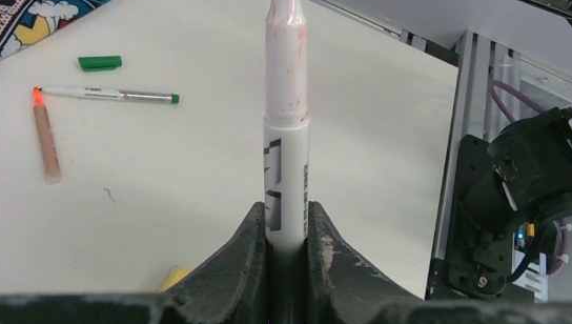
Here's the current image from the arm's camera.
Prompt: Find the distance between the point at (20,32) and the camera. Report lengths in mm. No need to be exact.
Response: 448 millimeters

Prompt: Find the distance between the point at (148,154) and the camera. Report lengths in mm. No need to be exact.
Response: 437 millimeters

Prompt: Find the distance between the point at (406,251) and the camera. Report lengths in mm. No need to be exact.
Response: 454 millimeters

Prompt: Find the distance between the point at (382,102) and the camera. Report lengths in mm. No need to be exact.
Response: 549 millimeters

